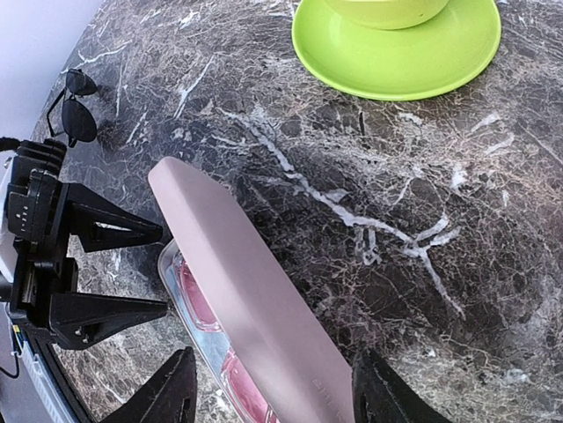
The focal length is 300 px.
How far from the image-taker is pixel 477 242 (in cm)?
13.9

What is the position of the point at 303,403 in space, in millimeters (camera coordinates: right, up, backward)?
(11, -67, -91)

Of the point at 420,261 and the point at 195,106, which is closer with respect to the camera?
the point at 420,261

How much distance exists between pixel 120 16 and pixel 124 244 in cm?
42.9

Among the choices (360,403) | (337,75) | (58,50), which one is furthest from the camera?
(58,50)

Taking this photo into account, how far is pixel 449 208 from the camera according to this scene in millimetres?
149

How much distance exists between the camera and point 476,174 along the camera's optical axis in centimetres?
14.5

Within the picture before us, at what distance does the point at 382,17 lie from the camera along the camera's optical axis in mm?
150

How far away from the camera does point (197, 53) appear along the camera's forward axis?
0.269 metres

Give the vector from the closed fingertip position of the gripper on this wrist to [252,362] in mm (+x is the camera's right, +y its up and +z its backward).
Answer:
(-8, -3, -7)

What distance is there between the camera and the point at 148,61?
1.017 ft

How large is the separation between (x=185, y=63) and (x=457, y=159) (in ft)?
0.862

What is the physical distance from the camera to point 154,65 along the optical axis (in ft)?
0.987

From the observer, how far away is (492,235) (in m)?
0.135

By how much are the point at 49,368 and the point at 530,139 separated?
0.575m

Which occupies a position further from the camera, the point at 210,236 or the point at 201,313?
the point at 201,313

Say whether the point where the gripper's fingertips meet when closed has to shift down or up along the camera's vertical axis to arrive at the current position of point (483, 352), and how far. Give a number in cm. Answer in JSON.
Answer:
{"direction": "down", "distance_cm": 2.5}

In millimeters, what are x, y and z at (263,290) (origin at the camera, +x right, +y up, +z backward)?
(-4, -34, -128)

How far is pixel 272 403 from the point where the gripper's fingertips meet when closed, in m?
0.017

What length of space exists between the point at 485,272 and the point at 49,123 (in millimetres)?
611

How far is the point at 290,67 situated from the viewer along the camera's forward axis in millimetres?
214

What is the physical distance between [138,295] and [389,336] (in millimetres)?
206

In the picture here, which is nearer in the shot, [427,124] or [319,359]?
[319,359]

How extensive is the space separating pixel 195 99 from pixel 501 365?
302mm

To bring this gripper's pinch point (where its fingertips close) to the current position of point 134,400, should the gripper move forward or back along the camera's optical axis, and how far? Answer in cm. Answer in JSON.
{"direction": "back", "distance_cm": 3.3}

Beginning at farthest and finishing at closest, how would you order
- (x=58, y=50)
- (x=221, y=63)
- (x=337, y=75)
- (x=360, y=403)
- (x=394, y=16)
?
1. (x=58, y=50)
2. (x=221, y=63)
3. (x=337, y=75)
4. (x=394, y=16)
5. (x=360, y=403)

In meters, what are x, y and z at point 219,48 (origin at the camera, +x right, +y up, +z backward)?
(-0.051, 0.156, -0.256)
